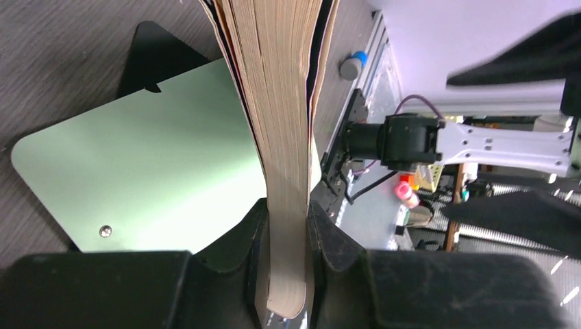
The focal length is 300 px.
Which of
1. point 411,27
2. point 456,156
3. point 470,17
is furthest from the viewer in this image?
point 411,27

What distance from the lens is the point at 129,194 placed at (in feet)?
0.699

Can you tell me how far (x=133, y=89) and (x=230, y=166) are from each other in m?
0.116

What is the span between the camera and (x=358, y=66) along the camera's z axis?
0.482 meters

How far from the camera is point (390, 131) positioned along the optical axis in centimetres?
44.9

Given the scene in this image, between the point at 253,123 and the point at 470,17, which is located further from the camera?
the point at 470,17

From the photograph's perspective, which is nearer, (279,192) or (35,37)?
(279,192)

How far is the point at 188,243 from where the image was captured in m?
0.259

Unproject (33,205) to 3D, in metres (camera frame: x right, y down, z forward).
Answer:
(-0.153, 0.024, 0.175)

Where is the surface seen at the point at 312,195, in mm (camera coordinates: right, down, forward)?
(33, 46, 453)

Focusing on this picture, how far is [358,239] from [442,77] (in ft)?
1.420

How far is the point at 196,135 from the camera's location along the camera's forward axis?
264mm

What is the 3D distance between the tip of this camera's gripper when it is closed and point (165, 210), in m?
0.134

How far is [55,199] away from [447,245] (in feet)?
9.531

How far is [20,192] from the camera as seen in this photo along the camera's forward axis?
169 millimetres

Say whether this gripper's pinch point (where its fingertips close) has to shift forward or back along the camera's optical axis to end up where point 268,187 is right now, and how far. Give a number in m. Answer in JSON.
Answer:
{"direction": "back", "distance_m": 0.036}

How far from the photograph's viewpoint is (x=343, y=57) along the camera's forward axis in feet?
1.645

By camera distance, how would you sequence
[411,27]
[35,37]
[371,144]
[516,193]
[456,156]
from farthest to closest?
[411,27] > [371,144] > [456,156] > [516,193] > [35,37]

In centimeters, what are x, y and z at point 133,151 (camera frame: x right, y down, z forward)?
(-11.4, -1.0, 21.5)

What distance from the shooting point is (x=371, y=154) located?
0.490 m

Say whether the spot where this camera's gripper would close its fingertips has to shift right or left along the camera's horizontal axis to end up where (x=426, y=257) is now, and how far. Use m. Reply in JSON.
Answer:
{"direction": "right", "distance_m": 0.019}

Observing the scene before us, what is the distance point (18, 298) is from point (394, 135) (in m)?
0.456

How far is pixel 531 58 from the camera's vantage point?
149 mm

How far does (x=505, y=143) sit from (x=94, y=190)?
0.476 meters

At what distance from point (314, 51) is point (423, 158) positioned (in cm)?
37.3

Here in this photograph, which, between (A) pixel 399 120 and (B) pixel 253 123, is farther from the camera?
(A) pixel 399 120

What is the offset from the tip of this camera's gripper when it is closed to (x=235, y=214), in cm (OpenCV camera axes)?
(-5.4, 3.4, 16.1)
